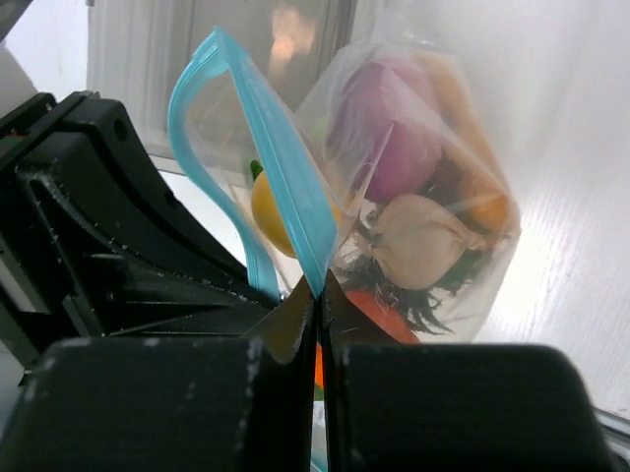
Input: distance camera the purple onion at column 379, row 138
(A) 21.4 cm (B) 37.2 cm
Output: (B)
Input: What's the camera depth reading for pixel column 378, row 66?
(A) 68.5 cm (B) 13.5 cm (C) 23.2 cm (D) 39.8 cm
Output: (D)
Input: Say the depth of pixel column 497, row 245.
(A) 62.1 cm (B) 39.9 cm
Output: (B)
Input: Estimate the distance between the camera and pixel column 58, row 239.
(A) 6.4 cm (B) 49.7 cm (C) 25.1 cm (D) 12.7 cm
Output: (D)
Input: Relative to the camera, is pixel column 484, row 175 farther off than pixel column 466, row 404?
(A) Yes (B) No
Output: (A)
Input: Along the viewing direction, how far away is pixel column 508, row 197?
(A) 38.9 cm (B) 13.9 cm (C) 65.0 cm (D) 23.3 cm
Output: (A)
